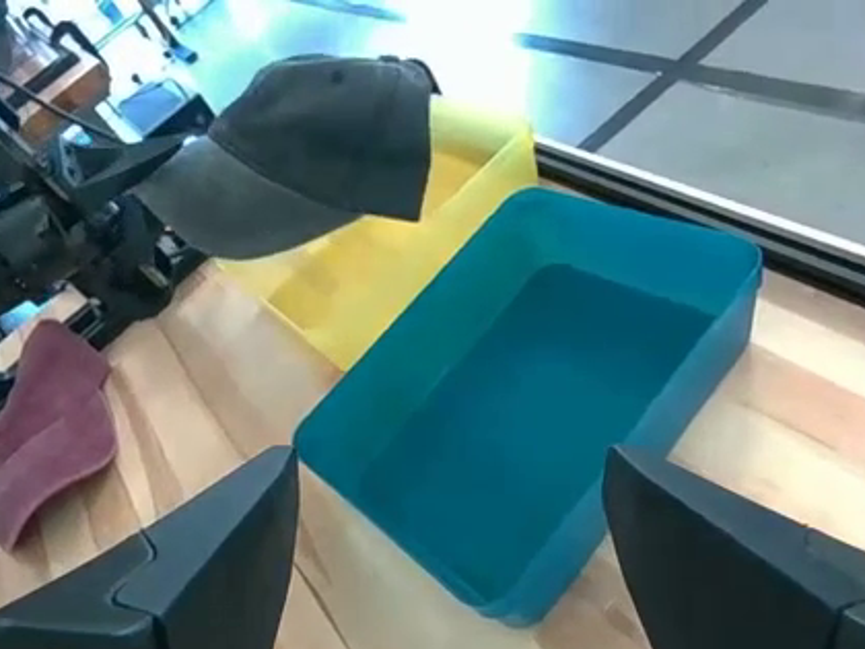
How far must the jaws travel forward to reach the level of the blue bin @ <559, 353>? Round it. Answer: Roughly 35cm
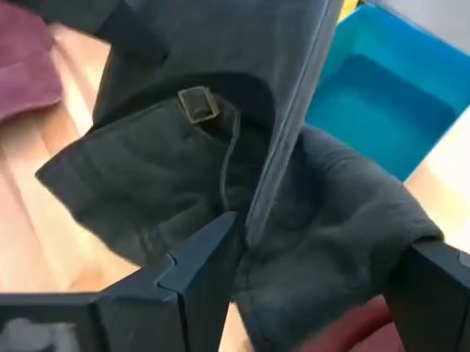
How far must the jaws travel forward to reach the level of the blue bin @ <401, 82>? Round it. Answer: Roughly 36cm
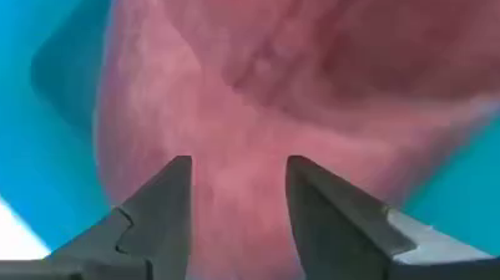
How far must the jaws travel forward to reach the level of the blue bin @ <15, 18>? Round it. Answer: Roughly 9cm
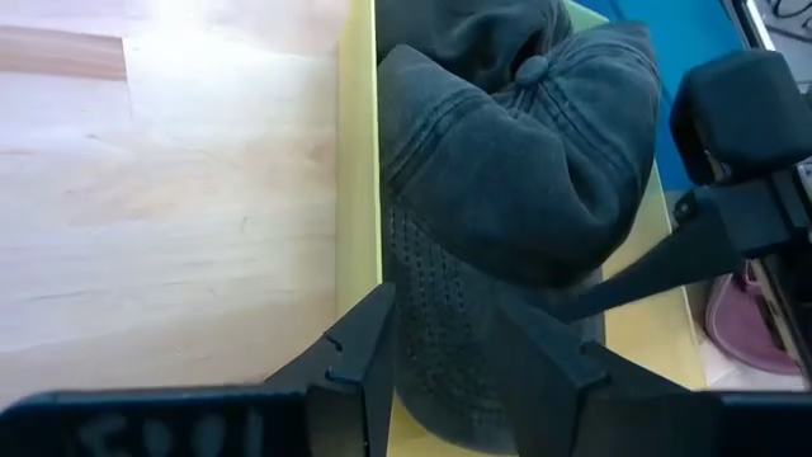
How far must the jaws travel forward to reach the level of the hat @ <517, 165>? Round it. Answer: Roughly 7cm
